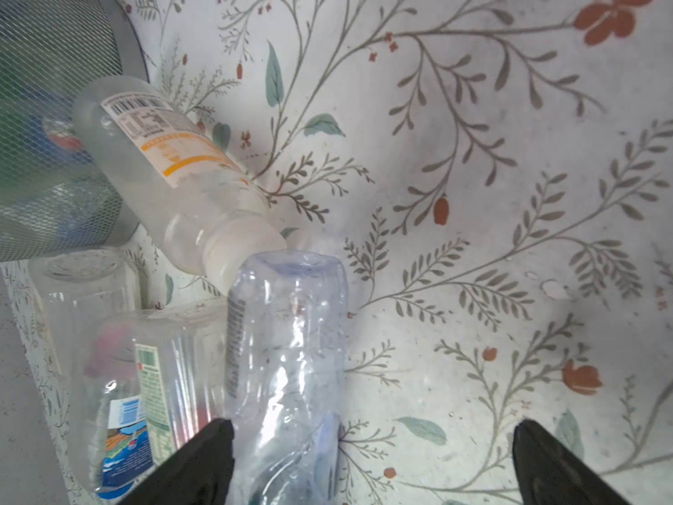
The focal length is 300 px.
Seen from the wrist camera, should the robot steer its gripper right or left to approach the white-capped bottle seen at column 198, row 206?
a: right
b: left
b
In the camera view, is neither 'the gripper is left of the white-capped bottle seen at column 198, row 206' nor 'the white-capped bottle seen at column 198, row 206 is right of the gripper' false?
a: no
b: yes
a
